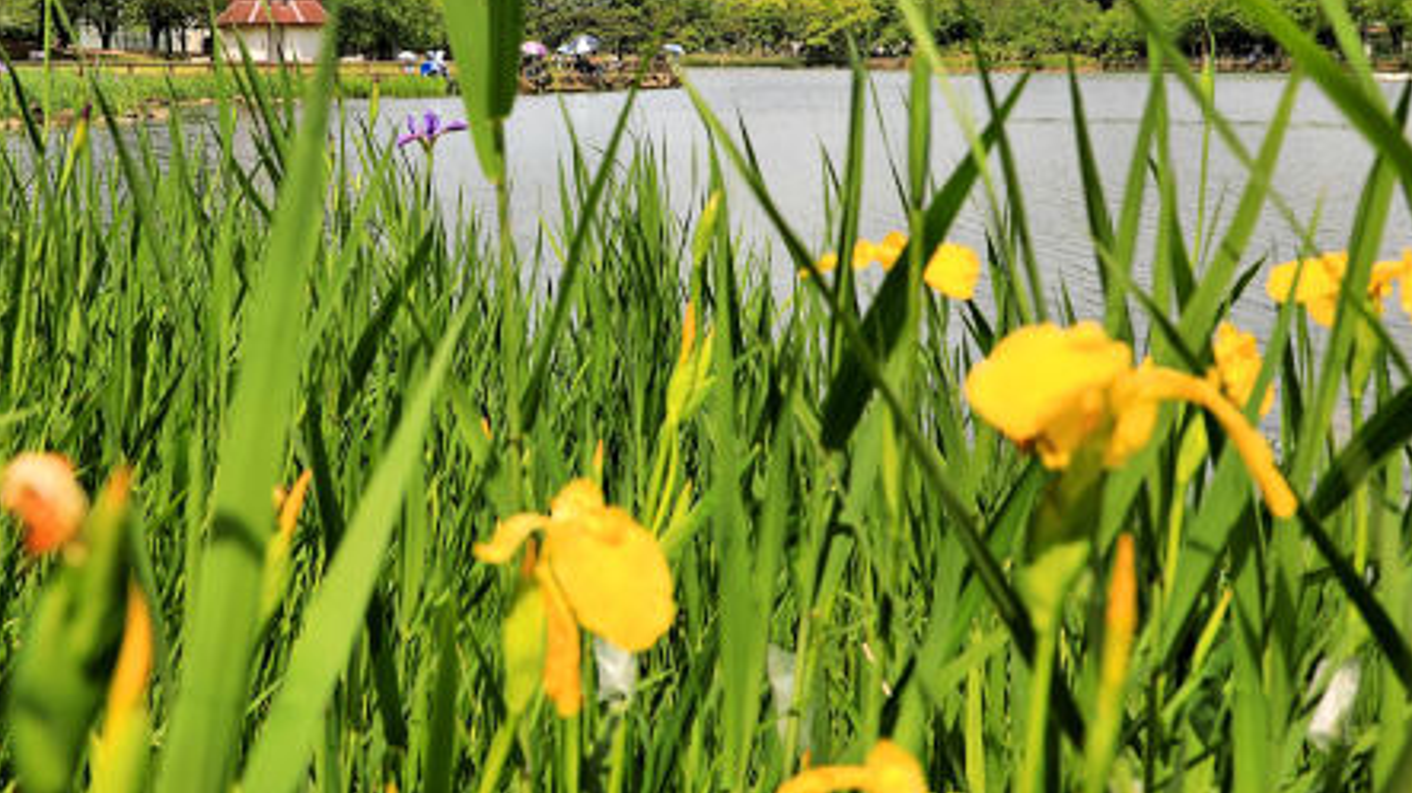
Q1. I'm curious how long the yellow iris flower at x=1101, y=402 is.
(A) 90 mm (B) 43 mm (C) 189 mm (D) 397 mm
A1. A

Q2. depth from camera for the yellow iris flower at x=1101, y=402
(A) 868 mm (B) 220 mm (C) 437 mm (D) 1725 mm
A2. C

